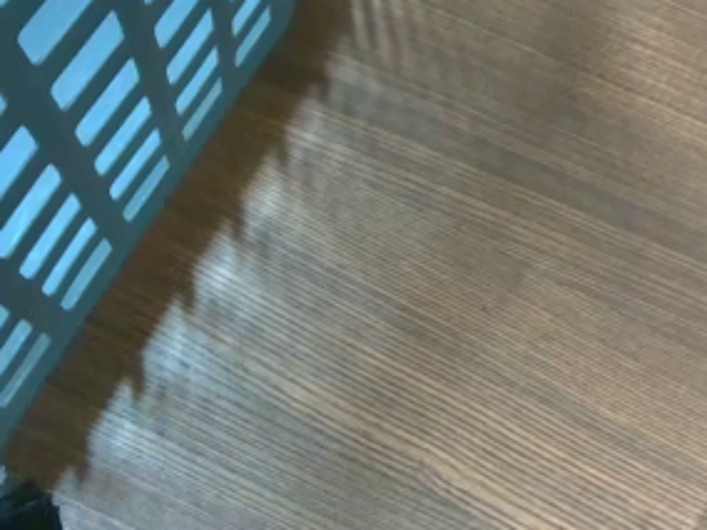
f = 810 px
How far off is pixel (344, 319) from whoever took this picture in m? No need to be exact. Number only.

0.34

What distance is pixel (197, 95) from the camera at in m? No need to be exact. Number only.

0.30

What's the camera's distance to pixel (616, 401) in m? No need to be exact. Number only.

0.32

How far from the camera would you say pixel (187, 48) is in m? No need to be exact. Number only.

0.27

At what distance from the camera does pixel (158, 225) appear in m? No need to be exact. Number only.

0.35

Estimate the camera's range to pixel (431, 523). Give it in m. No need to be exact. Number only.

0.31

